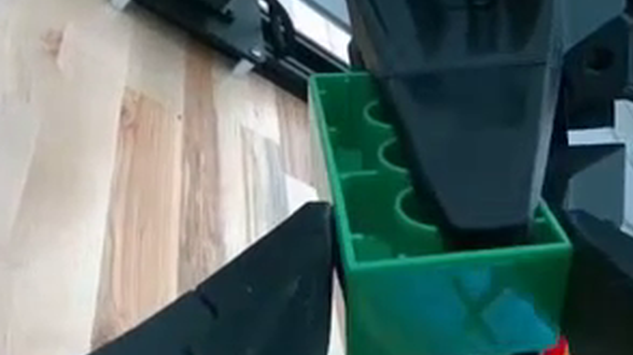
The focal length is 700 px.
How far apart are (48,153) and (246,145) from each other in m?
0.16

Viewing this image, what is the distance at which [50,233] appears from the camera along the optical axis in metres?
0.35

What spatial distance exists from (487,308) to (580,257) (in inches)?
0.59

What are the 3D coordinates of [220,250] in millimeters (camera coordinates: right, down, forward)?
(-55, 42, 425)

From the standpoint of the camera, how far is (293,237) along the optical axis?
0.09m

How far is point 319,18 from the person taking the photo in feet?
2.42

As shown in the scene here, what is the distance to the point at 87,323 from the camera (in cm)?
33.4

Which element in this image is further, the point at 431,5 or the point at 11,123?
the point at 11,123

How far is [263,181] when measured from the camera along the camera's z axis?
19.62 inches

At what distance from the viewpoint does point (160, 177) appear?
42.5cm

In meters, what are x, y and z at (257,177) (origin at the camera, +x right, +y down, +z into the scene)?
(-0.040, -0.001, 0.494)

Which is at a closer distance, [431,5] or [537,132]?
[537,132]

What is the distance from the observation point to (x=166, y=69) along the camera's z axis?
497 mm

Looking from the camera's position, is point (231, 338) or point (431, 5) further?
point (431, 5)

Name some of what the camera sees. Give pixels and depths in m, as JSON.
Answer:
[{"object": "green brick", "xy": [431, 242], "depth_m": 0.104}]

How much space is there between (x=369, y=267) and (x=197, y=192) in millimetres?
356

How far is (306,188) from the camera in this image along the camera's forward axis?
1.743 feet

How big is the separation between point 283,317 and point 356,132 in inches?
2.44
